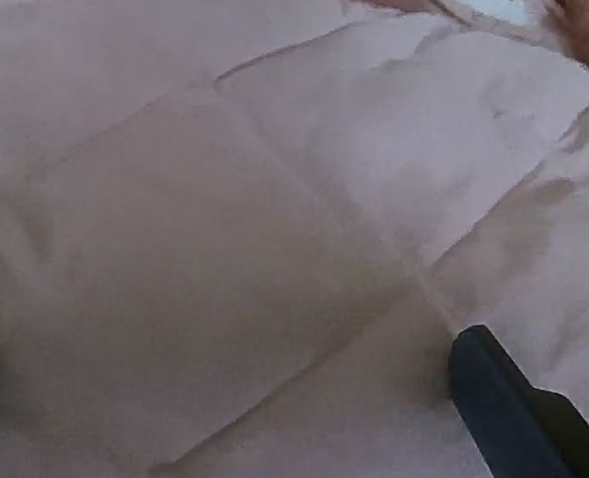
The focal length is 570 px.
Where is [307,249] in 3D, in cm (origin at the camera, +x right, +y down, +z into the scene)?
(0.3, 0.2, 13.3)

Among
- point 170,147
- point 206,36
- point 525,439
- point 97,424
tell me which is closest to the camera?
point 525,439

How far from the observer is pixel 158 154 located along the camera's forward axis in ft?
0.45

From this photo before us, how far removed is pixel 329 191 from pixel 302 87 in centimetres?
3.5

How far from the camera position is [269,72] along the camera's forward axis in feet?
0.52

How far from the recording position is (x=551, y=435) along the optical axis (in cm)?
7.7

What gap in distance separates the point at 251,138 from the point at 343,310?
0.166 ft

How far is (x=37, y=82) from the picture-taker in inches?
5.49

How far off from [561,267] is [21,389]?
139 mm

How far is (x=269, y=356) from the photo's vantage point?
121 millimetres

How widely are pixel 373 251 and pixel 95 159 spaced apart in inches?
2.82

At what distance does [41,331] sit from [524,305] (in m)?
0.12

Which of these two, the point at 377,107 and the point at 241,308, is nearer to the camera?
the point at 241,308

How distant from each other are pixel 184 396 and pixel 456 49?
139 mm

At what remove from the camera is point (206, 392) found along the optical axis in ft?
0.38

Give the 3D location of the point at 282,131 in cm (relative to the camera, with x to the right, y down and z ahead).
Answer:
(-0.3, -2.8, 14.7)

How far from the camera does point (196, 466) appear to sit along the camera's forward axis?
10.8 centimetres

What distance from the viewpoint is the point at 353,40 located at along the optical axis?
170mm

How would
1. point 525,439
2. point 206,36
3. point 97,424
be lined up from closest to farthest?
1. point 525,439
2. point 97,424
3. point 206,36

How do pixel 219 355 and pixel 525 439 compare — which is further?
pixel 219 355

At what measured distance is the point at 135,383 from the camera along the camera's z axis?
0.368 ft

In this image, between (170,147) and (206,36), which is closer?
(170,147)

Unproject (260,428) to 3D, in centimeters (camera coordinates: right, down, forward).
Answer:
(-0.6, 4.0, 11.4)
